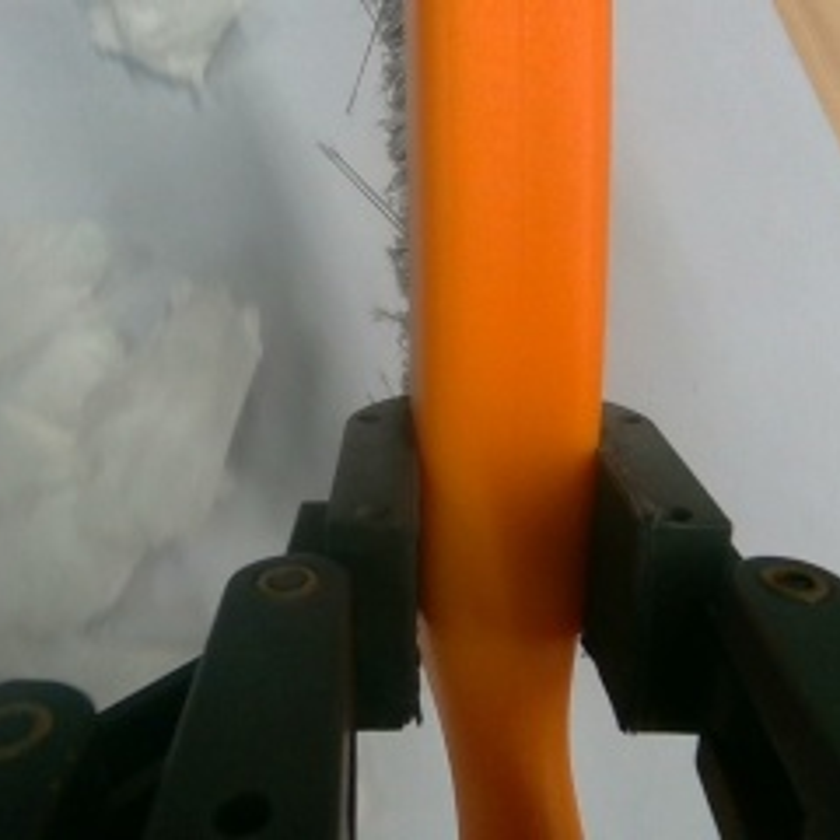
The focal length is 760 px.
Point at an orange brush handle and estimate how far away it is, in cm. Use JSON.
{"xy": [505, 57], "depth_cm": 7.9}
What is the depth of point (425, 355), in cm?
8.9
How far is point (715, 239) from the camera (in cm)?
25.1
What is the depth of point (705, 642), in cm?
7.7
